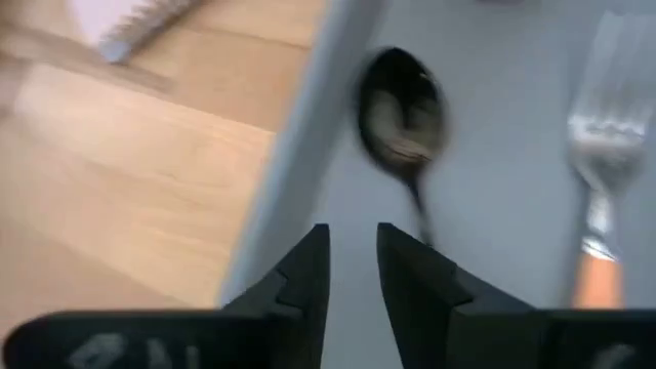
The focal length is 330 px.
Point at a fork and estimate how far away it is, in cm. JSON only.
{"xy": [606, 144], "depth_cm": 13.1}
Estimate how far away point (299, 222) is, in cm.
15.4
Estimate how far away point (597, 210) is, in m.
0.13
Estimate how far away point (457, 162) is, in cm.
14.4
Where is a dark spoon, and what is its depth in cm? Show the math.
Pixel: (403, 116)
Endpoints: (363, 145), (443, 145)
Size in the image = 443 - 363 = 80 px
True size: about 3.6 cm
Depth = focal length * true size / size in the image = 330 * 3.6 / 80 = 14.8 cm
